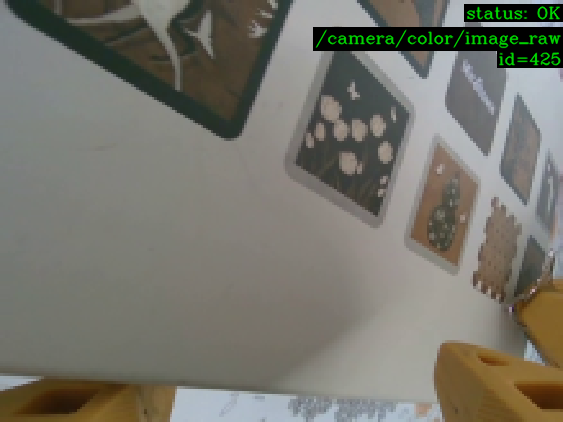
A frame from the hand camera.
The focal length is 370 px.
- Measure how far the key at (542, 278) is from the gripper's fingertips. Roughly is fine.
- I'd put it at 14 cm.
